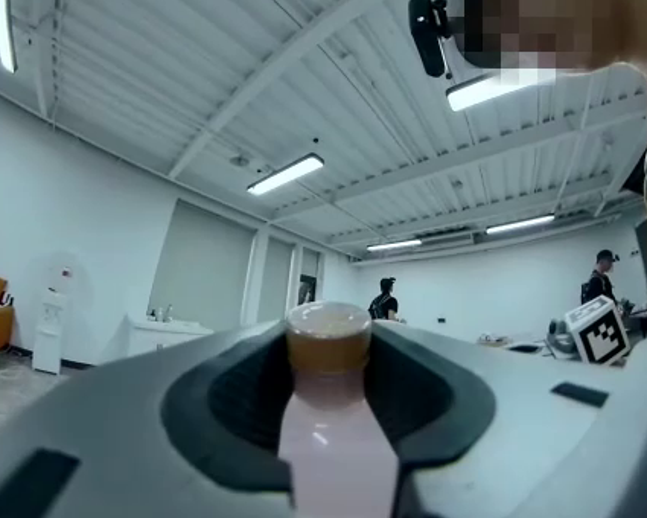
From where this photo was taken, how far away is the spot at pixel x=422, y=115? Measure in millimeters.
1684 millimeters, roughly.
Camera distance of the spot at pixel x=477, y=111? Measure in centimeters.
I'd say 154.7 centimeters.
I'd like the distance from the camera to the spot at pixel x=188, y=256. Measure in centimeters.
It's roughly 311.9 centimeters from the lens.
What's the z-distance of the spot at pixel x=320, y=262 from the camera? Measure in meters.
I'd estimate 5.177 meters.
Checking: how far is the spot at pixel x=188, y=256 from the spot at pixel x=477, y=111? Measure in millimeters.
Somewhere around 3940 millimeters.
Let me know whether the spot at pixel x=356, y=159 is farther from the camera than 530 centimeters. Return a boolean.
False
